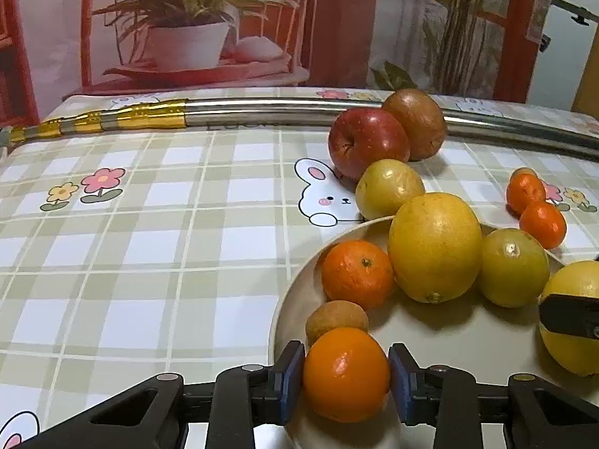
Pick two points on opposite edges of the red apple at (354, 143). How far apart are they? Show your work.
True size: about 6.0 cm
Endpoints: (329, 153), (402, 126)
Size in pixels = sqrt((402 - 329)^2 + (153 - 126)^2) = 78 px
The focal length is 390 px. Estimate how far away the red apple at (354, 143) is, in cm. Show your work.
Distance from the camera = focal length * true size / size in pixels = 390 * 6.0 / 78 = 30.0 cm
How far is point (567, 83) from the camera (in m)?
0.982
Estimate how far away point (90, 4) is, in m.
0.440
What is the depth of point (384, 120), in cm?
27.8
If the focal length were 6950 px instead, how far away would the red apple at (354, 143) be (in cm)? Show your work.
Distance from the camera = focal length * true size / size in pixels = 6950 * 6.0 / 78 = 534.6 cm
